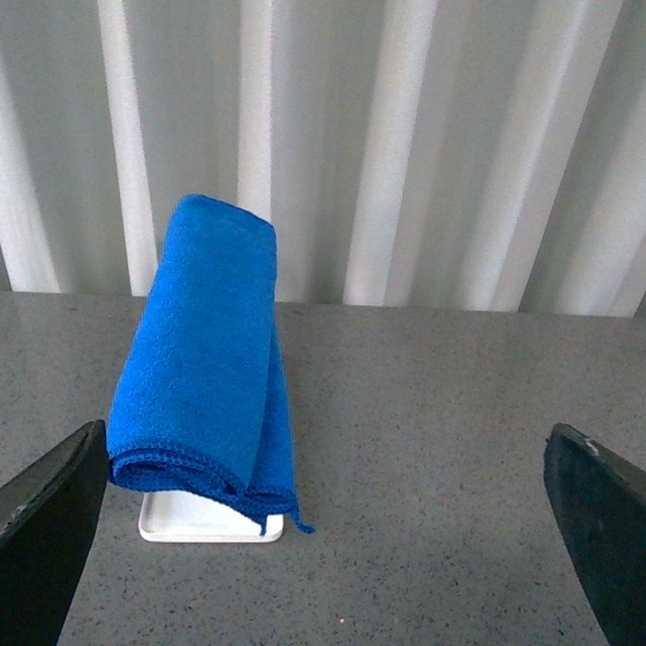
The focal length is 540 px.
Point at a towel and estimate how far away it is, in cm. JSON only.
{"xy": [199, 350], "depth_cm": 34.7}
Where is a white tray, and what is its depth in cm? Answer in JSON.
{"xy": [195, 522], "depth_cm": 40.6}
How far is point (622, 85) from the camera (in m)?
0.595
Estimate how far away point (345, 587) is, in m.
0.368
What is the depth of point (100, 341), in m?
0.618
